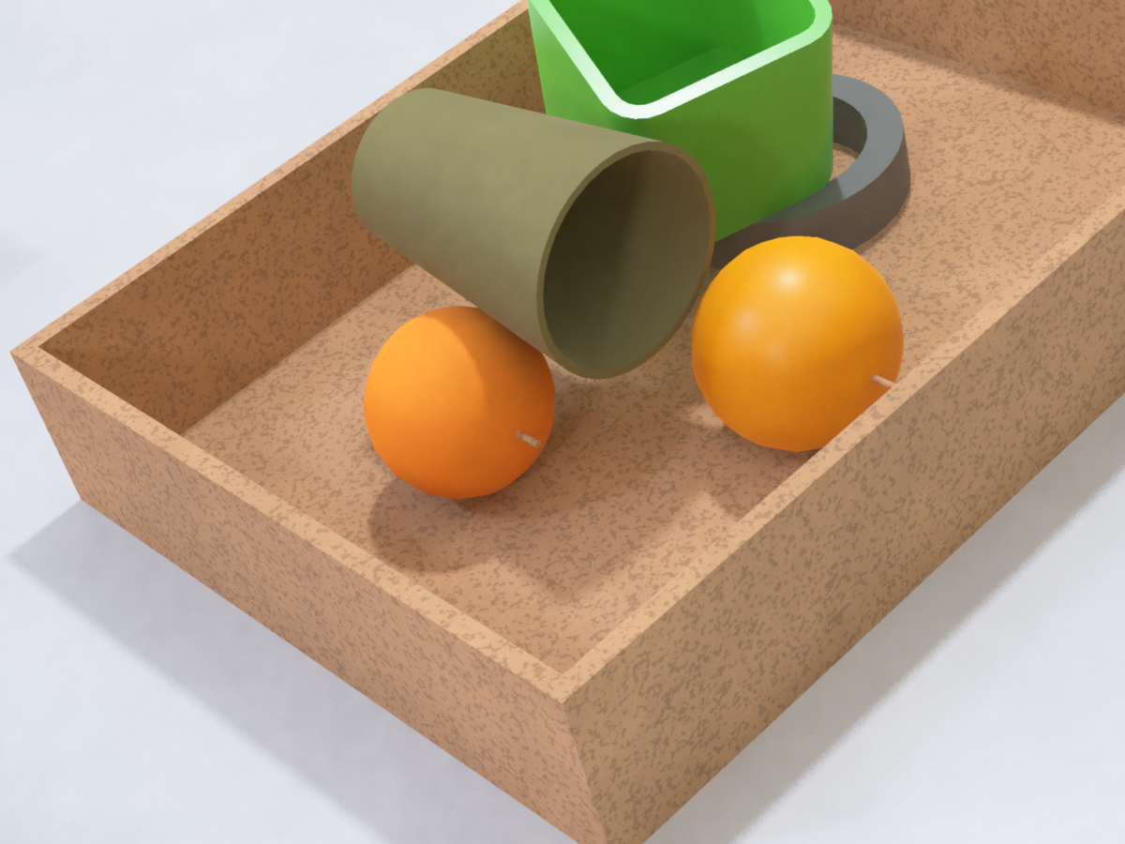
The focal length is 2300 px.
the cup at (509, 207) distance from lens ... 76.1 centimeters.
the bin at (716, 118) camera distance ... 82.1 centimeters.
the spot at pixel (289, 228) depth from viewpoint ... 90.2 centimeters.
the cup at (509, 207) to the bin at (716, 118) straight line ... 10.1 centimeters.
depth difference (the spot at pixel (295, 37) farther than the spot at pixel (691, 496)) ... 32.0 centimeters.
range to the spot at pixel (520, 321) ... 76.7 centimeters.
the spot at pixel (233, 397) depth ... 91.2 centimeters.
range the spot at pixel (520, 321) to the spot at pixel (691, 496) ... 9.4 centimeters.
